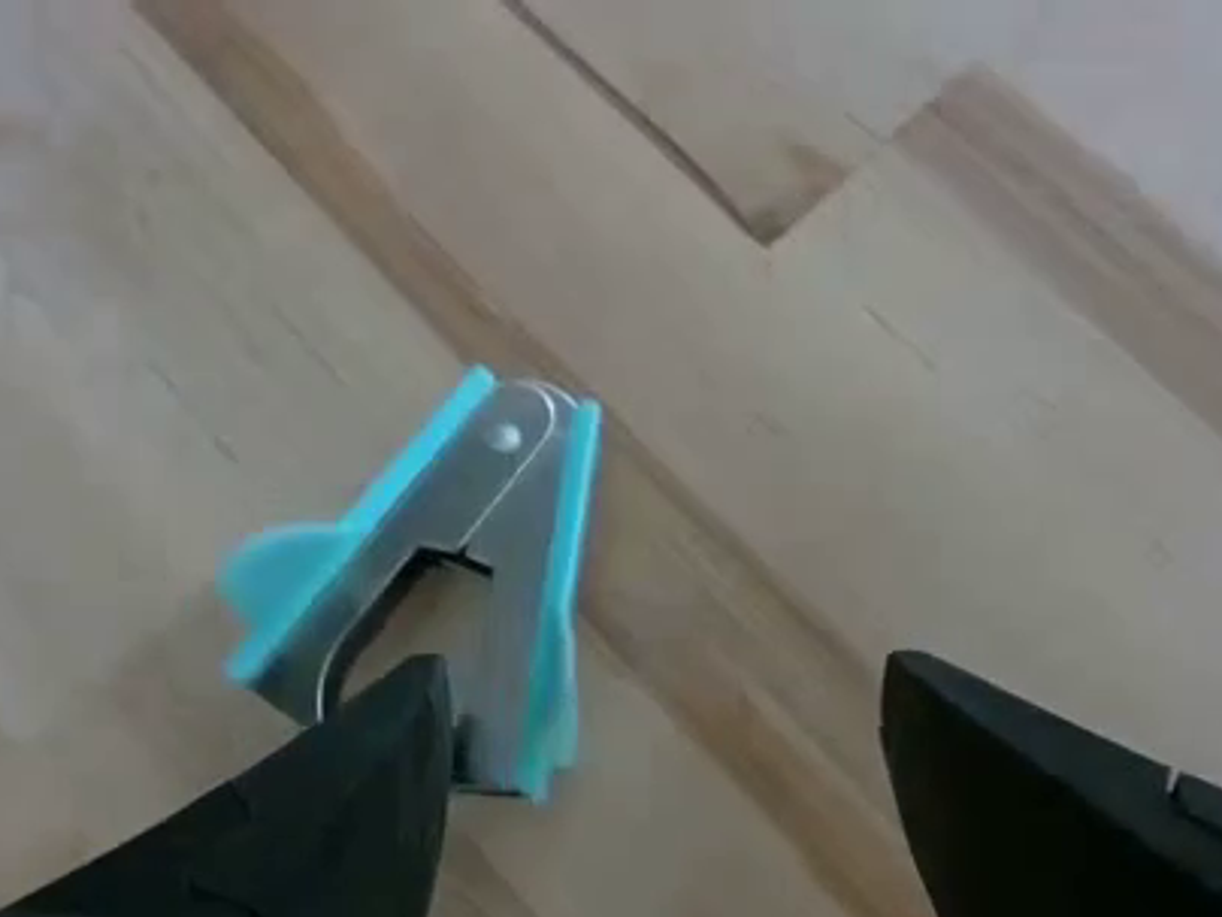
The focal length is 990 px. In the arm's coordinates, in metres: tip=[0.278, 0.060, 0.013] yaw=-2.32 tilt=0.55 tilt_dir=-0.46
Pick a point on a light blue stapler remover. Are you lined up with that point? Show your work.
Light blue stapler remover: at (428, 576)
Going straight down, the gripper lands at: (705, 710)
Gap right in the picture ≈ -0.035 m
Gap up in the picture ≈ 0.018 m
Picture right, in the arm's axes = (cos(yaw), sin(yaw)) = (cos(-2.32), sin(-2.32)) = (-0.681, -0.732)
Picture up, in the arm's axes = (-sin(yaw), cos(yaw)) = (0.732, -0.681)
Move = gap right · picture right + gap up · picture up = -0.035 · (-0.681, -0.732) + 0.018 · (0.732, -0.681) = (0.037, 0.013) m
Target = tip + move = (0.278, 0.060) + (0.037, 0.013) = (0.315, 0.073) m
Length of the move = √(0.037² + 0.013²) = 0.039 m
Lined up (within 0.02 m)? 0.039 ≥ 0.02, so no
